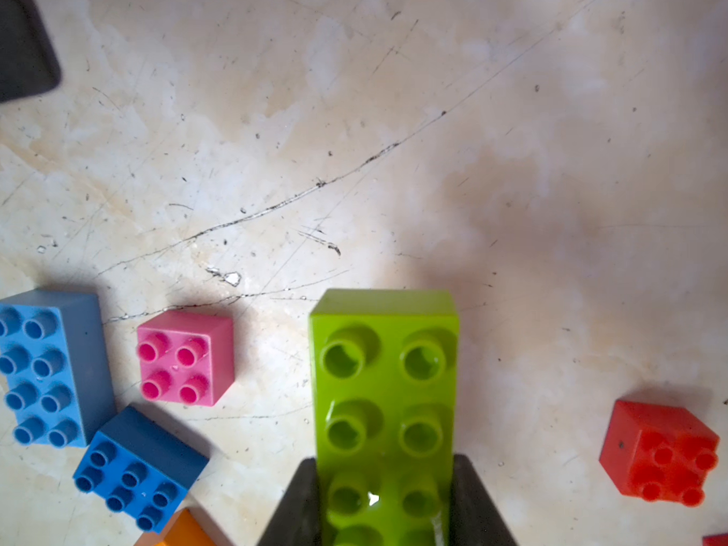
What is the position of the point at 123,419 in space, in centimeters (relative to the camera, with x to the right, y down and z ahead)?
(-11.4, 6.5, 17.4)

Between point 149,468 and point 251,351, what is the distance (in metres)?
0.069

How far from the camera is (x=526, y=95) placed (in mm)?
133

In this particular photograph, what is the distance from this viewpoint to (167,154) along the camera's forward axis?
15.2cm

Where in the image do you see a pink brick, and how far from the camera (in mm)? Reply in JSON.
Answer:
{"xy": [185, 358], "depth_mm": 149}

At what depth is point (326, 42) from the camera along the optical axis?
0.447 ft

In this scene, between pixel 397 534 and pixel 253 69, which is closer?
pixel 397 534

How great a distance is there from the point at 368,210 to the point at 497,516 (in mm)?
109

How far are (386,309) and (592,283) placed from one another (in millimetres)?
111

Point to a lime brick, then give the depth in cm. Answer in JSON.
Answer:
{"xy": [383, 391], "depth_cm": 7.7}

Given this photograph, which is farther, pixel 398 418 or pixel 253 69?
pixel 253 69

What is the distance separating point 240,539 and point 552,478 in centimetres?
16.6

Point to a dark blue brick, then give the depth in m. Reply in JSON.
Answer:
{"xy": [141, 469], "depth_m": 0.168}

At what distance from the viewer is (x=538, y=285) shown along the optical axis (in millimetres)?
147

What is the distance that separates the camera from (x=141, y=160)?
15.4cm

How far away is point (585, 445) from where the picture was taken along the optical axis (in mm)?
161

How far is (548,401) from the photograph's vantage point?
0.158 meters

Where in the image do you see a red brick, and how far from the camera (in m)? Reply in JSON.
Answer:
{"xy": [658, 453], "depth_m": 0.136}

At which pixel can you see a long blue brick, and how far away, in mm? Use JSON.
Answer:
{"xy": [50, 366], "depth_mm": 154}

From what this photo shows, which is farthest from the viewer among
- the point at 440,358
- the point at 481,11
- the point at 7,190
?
the point at 7,190

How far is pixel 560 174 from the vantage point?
0.137m

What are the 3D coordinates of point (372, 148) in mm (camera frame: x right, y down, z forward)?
(4, -45, 143)
